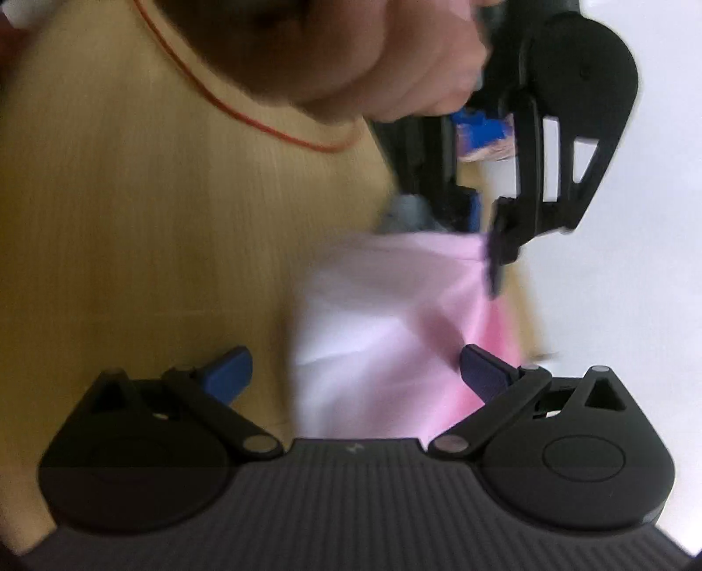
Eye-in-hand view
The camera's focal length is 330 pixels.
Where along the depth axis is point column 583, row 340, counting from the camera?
Point column 583, row 340 sits about 54.1 cm away.
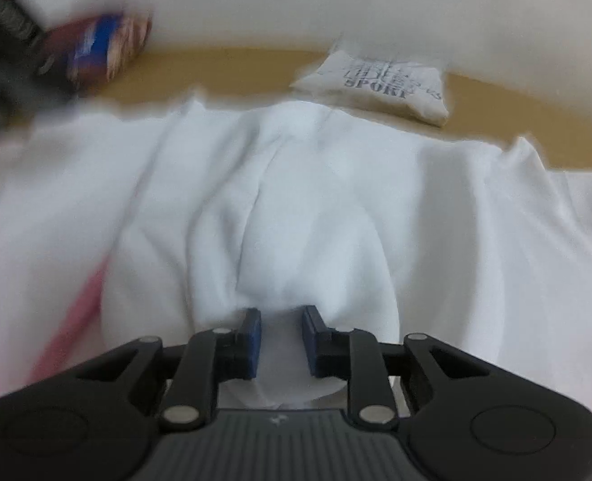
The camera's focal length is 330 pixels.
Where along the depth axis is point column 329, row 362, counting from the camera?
Point column 329, row 362 sits about 9.2 cm away.
